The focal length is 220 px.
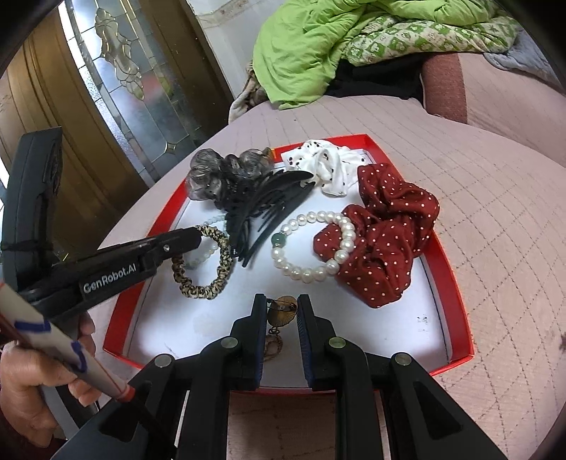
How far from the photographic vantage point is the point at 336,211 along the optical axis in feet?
0.64

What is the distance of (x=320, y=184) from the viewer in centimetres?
21.8

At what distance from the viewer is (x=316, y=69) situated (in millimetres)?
402

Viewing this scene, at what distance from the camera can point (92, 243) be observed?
58.4 centimetres

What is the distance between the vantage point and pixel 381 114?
0.33 meters

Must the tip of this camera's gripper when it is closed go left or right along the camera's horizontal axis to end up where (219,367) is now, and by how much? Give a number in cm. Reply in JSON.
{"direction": "left", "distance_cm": 2.1}

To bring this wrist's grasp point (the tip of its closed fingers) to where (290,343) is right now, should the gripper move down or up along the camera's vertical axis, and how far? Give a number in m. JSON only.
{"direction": "down", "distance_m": 0.026}

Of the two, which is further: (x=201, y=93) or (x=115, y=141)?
(x=201, y=93)

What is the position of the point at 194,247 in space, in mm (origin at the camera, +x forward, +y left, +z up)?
(168, 69, -3)

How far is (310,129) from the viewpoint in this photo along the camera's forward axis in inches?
14.17

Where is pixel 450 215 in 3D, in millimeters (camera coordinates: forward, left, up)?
(157, -162, 27)

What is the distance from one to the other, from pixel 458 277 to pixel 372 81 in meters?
0.52

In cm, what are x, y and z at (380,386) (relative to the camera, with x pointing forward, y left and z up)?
(6.2, -3.8, -5.3)

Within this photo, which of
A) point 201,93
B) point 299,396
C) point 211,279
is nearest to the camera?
point 299,396

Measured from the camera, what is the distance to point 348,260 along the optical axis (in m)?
0.13

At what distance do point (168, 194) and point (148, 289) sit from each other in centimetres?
22.8

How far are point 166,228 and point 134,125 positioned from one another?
0.70 m

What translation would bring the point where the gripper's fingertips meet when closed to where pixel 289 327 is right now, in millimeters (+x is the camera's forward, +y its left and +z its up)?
(4, -5, -17)

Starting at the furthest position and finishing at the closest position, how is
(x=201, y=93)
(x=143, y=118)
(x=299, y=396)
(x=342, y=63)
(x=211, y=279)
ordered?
1. (x=201, y=93)
2. (x=143, y=118)
3. (x=342, y=63)
4. (x=211, y=279)
5. (x=299, y=396)

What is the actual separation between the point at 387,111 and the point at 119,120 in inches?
33.94

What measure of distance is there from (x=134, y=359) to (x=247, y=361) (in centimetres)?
15.6

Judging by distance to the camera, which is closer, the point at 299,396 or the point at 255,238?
the point at 299,396

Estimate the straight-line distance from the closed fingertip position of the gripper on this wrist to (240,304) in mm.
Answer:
41

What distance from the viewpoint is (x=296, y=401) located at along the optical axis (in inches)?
4.10

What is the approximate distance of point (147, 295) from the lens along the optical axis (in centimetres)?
19.4

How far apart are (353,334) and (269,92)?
1.899 feet

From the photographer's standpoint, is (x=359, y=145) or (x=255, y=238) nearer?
(x=255, y=238)
